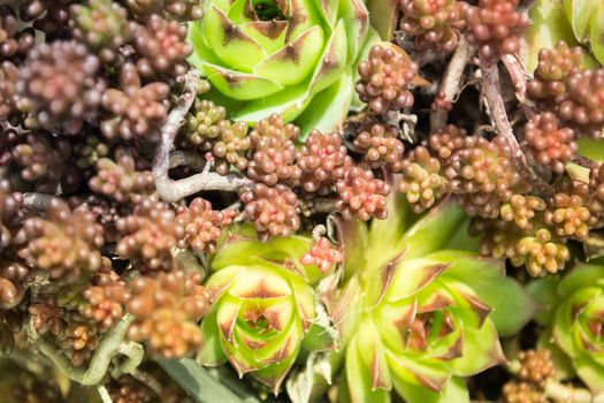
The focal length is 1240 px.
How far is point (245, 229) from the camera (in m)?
0.32
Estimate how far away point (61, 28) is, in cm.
28.6
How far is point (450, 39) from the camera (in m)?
0.30
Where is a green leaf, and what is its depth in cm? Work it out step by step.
Position in the image: (491, 289)
Opposite edges: (441, 251), (527, 321)
Apparent size = √((527 - 441)² + (321 - 251)²) = 111 px
Actual size ≈ 3.0 cm
Depth = focal length · actual size / apparent size = 1240 · 3.0 / 111 = 33.5 cm
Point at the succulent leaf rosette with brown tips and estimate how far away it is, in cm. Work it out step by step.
Position in the image: (261, 305)
Opposite edges: (252, 227), (258, 379)
Apparent size = √((258 - 252)² + (379 - 227)²) = 152 px
Actual size ≈ 3.9 cm
Depth = focal length · actual size / apparent size = 1240 · 3.9 / 152 = 31.8 cm
